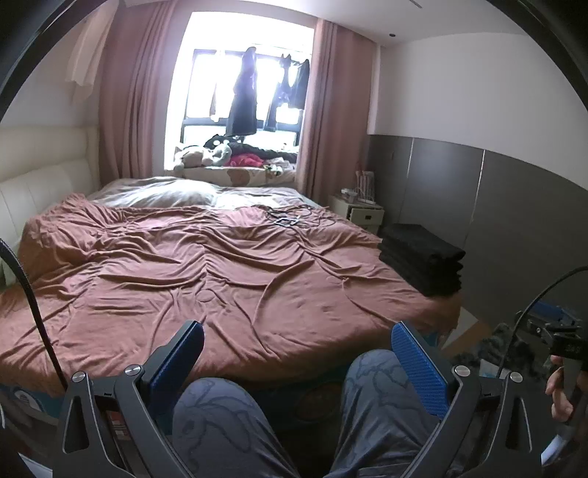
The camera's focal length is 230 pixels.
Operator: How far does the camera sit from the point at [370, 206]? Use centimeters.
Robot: 189.6 centimeters
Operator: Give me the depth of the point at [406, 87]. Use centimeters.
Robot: 147.6 centimeters
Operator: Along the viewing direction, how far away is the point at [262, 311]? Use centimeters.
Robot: 49.7 centimeters
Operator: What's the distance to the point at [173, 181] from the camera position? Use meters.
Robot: 1.408 meters
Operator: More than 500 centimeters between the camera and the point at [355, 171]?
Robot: no
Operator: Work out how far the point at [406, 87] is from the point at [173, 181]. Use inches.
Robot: 85.8 inches
